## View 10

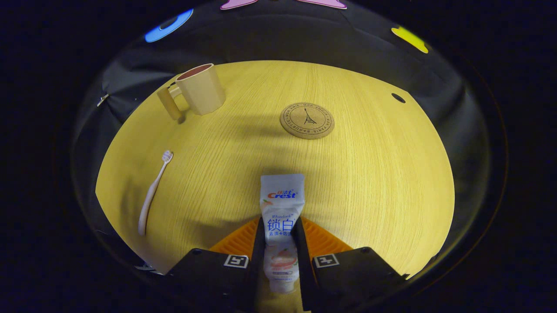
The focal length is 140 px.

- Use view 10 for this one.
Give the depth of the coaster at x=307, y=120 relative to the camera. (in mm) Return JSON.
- {"result_mm": 235}
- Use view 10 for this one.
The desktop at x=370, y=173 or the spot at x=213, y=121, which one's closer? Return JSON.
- {"result": "desktop at x=370, y=173"}
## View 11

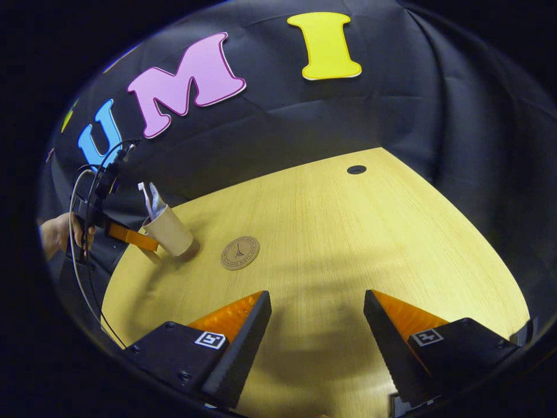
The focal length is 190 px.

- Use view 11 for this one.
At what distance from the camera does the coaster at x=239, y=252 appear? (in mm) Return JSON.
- {"result_mm": 367}
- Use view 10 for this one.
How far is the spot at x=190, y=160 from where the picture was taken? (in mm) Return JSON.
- {"result_mm": 200}
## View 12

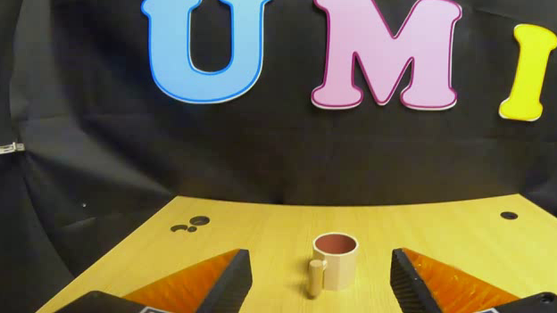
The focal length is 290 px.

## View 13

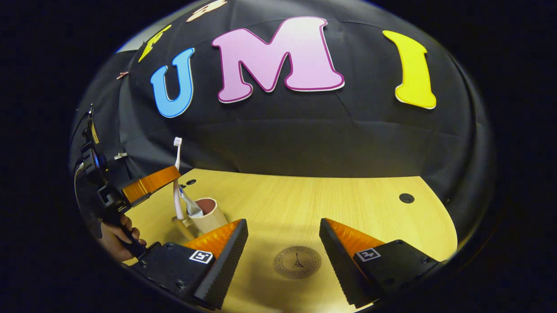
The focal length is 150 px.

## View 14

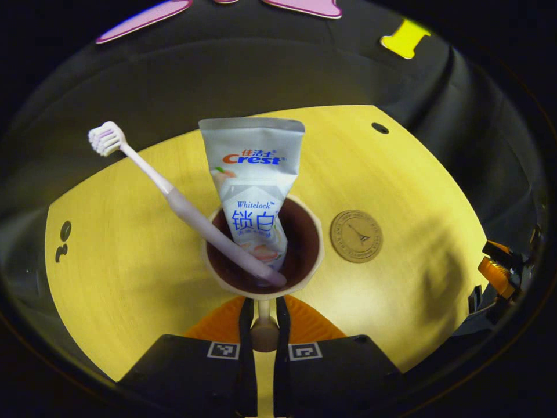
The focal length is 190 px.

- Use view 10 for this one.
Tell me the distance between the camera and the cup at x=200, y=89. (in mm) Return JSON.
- {"result_mm": 189}
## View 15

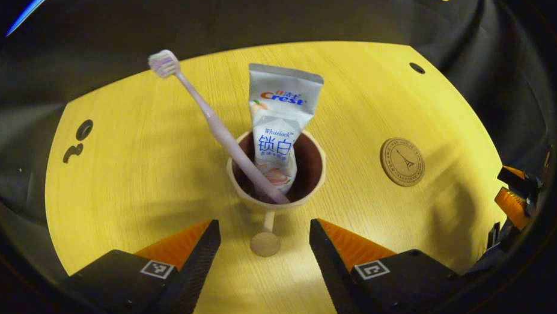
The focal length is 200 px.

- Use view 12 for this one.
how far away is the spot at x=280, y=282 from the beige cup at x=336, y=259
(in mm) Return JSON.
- {"result_mm": 131}
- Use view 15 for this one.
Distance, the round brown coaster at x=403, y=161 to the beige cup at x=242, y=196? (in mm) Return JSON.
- {"result_mm": 261}
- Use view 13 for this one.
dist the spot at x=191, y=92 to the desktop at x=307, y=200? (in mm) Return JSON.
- {"result_mm": 566}
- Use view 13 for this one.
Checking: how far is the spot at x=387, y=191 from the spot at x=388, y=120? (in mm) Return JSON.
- {"result_mm": 242}
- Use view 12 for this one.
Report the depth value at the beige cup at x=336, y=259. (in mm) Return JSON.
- {"result_mm": 427}
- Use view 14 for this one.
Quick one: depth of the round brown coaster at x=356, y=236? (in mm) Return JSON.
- {"result_mm": 265}
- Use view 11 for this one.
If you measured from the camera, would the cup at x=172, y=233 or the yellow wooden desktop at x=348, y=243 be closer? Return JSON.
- {"result": "yellow wooden desktop"}
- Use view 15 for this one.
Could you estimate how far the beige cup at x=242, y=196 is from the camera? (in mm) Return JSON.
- {"result_mm": 132}
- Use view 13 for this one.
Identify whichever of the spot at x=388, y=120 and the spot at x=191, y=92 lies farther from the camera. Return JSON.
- {"result": "spot at x=191, y=92"}
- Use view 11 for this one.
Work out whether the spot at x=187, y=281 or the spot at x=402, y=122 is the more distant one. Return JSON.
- {"result": "spot at x=402, y=122"}
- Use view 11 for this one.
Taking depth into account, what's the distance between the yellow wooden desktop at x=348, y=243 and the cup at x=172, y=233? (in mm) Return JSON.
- {"result_mm": 353}
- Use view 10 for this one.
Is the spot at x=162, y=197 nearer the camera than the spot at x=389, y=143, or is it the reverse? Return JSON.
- {"result": "spot at x=162, y=197"}
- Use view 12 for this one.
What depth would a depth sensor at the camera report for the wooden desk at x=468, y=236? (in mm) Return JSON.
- {"result_mm": 544}
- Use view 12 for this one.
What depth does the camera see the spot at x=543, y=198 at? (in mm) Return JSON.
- {"result_mm": 636}
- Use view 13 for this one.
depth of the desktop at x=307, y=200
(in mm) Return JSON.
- {"result_mm": 390}
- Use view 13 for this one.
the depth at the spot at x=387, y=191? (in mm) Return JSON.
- {"result_mm": 338}
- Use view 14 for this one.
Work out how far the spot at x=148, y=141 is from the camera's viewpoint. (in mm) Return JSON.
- {"result_mm": 286}
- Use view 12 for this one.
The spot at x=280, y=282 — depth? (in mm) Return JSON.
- {"result_mm": 486}
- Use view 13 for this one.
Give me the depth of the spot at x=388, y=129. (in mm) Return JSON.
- {"result_mm": 317}
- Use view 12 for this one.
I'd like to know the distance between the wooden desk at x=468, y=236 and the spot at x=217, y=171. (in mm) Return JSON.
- {"result_mm": 658}
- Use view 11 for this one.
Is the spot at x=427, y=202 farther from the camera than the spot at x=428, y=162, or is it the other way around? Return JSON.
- {"result": "spot at x=428, y=162"}
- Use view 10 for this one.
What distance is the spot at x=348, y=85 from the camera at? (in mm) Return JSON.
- {"result_mm": 302}
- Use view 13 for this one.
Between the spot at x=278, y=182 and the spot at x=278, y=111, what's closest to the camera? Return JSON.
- {"result": "spot at x=278, y=111"}
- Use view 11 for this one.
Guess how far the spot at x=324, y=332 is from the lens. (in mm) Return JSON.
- {"result_mm": 178}
